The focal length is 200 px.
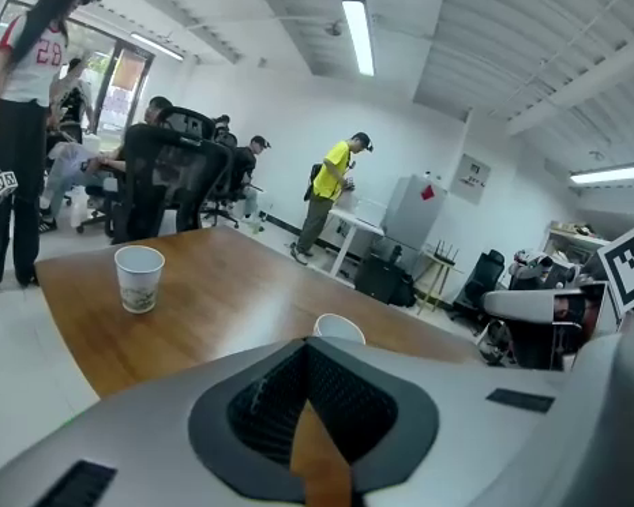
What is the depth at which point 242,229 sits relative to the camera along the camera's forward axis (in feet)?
8.95

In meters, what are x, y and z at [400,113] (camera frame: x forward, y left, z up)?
(2.625, -1.310, 2.110)

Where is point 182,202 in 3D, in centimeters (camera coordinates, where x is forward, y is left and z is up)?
(89.7, 68.2, 24.8)

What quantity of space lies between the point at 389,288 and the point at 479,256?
1.68m

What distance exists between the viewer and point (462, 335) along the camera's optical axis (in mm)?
2310

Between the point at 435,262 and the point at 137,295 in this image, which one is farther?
the point at 435,262

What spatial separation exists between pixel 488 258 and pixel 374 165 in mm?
2235

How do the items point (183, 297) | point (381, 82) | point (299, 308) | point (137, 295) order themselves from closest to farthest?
point (137, 295), point (183, 297), point (299, 308), point (381, 82)

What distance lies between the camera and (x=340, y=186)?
2371 millimetres

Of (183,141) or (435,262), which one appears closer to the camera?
(183,141)

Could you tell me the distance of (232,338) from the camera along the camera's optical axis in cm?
31.6

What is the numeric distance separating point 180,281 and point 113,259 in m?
0.16

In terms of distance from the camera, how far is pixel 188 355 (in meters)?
0.25

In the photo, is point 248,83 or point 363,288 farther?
point 248,83

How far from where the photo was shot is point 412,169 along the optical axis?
2.77 m

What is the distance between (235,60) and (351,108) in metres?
2.67

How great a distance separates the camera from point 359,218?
229.5cm

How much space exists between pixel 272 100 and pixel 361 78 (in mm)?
1611

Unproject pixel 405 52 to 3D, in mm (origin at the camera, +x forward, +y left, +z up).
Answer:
(1686, -1108, 2355)

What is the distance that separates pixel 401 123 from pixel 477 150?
1.21m

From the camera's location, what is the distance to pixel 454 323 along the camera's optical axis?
2.57 meters

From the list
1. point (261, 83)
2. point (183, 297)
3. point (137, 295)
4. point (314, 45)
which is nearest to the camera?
point (137, 295)

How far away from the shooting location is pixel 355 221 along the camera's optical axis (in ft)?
7.05
